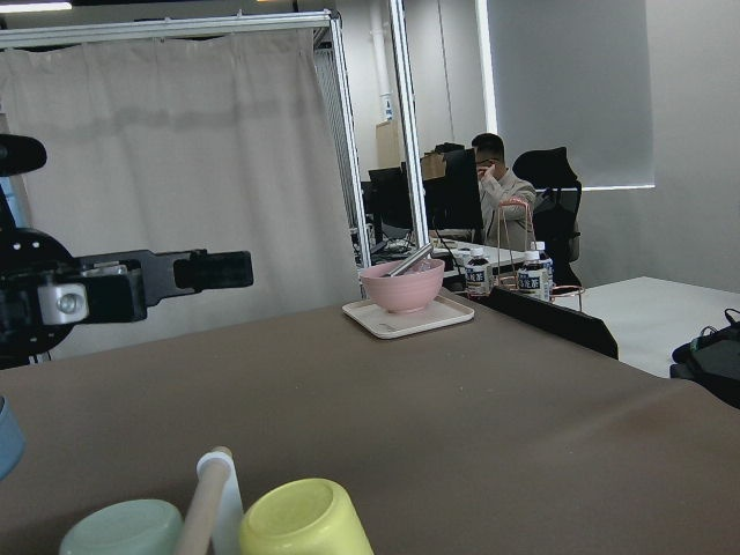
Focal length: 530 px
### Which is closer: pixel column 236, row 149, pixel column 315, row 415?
Pixel column 315, row 415 sits closer.

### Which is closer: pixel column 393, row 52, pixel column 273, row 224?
Pixel column 393, row 52 sits closer.

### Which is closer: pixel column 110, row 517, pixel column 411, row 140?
Pixel column 110, row 517 sits closer.

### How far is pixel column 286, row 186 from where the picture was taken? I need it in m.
It's 1.96 metres away.

